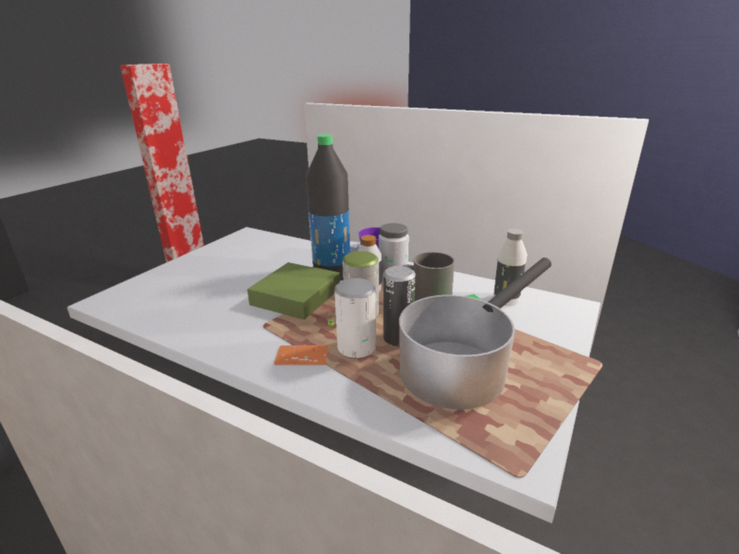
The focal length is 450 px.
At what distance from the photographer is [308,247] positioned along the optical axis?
119.7cm

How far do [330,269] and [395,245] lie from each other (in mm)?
162

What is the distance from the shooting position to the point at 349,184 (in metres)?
1.510

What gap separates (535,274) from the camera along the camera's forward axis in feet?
2.577

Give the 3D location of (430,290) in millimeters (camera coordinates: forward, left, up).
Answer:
(872, -118, -26)

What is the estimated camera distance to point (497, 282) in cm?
91.0

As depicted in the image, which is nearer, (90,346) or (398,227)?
(90,346)

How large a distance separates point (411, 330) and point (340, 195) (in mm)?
344

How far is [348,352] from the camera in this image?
75.4 centimetres

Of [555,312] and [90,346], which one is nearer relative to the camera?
[90,346]

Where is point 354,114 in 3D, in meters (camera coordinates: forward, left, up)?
(1.400, 0.047, 0.502)

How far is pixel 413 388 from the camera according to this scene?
67.6 centimetres

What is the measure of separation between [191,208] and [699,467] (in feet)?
7.581

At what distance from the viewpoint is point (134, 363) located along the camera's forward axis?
535mm

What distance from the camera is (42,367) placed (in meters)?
0.647

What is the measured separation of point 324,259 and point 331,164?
0.205 m

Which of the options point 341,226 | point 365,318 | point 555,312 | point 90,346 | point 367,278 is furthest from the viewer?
point 341,226

